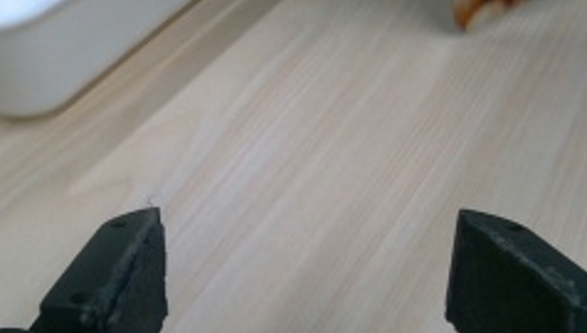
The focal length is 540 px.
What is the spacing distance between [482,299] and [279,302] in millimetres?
93

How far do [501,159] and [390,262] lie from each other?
2.80 inches

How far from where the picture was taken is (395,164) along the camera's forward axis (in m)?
0.215

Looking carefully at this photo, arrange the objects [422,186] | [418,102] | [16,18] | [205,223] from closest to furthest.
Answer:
1. [16,18]
2. [205,223]
3. [422,186]
4. [418,102]

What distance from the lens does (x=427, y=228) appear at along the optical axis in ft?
0.652

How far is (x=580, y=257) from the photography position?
19.9 centimetres

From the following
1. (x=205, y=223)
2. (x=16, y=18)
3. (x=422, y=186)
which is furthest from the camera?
(x=422, y=186)

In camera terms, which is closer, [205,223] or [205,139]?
[205,223]

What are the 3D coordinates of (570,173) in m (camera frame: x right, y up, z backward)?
(0.112, -0.004, -0.223)

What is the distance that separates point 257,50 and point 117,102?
0.067 metres

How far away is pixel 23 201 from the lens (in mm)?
184

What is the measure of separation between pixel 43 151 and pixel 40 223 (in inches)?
1.24

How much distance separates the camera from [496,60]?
0.259 metres

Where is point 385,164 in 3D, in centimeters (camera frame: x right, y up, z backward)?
(3.6, 0.0, -21.5)

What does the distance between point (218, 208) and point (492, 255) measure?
120mm

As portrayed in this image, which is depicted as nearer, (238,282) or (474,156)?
(238,282)

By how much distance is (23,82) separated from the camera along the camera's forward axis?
185 mm

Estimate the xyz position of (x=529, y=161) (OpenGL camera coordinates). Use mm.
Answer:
(95, 1, -224)

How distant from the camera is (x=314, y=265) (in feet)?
0.603

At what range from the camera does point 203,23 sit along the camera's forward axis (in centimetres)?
25.1

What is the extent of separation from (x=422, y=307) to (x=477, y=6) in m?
0.157

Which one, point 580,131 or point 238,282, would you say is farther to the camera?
point 580,131

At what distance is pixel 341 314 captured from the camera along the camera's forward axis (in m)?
0.174
